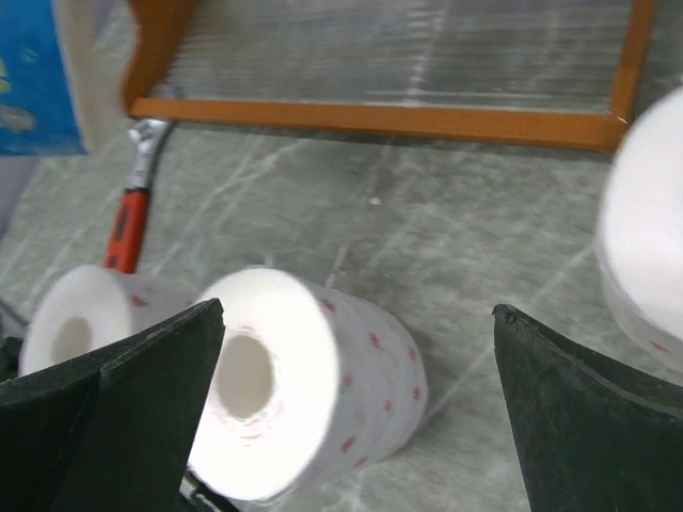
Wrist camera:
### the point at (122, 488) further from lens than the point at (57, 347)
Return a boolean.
False

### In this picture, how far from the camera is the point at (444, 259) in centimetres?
31.9 cm

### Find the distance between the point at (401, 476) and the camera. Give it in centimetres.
29.8 cm

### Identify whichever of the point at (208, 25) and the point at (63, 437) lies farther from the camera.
The point at (208, 25)

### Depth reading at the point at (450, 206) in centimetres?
32.6 cm

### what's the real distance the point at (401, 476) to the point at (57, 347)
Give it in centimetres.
24.6 cm

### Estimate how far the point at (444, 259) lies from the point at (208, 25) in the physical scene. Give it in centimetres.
40.1 cm

